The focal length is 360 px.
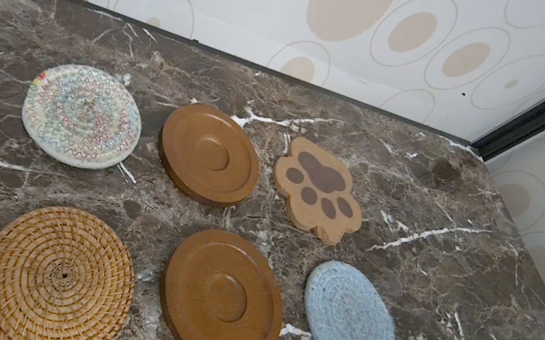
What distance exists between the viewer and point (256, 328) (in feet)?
0.974

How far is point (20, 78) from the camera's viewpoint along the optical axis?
283 millimetres

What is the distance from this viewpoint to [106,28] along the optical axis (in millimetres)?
376

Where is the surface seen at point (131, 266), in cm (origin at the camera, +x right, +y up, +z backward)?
(-10.9, -7.0, -26.1)

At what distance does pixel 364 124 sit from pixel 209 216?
322 millimetres

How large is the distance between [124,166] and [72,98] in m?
0.076

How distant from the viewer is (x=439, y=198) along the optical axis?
594mm

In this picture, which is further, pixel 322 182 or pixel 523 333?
pixel 523 333

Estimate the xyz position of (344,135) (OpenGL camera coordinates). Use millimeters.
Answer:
(89, 41, -540)

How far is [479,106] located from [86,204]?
678mm

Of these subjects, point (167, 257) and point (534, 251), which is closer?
point (167, 257)

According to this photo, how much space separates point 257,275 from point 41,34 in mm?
300

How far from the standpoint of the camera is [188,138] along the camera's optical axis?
1.168 feet

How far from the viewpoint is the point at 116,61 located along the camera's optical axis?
361mm

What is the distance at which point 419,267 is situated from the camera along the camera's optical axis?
48.6 centimetres

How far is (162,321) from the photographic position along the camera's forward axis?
260mm

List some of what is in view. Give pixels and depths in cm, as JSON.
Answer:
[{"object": "tan rattan round coaster", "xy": [56, 285], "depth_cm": 21.9}]

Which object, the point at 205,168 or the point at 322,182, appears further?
the point at 322,182
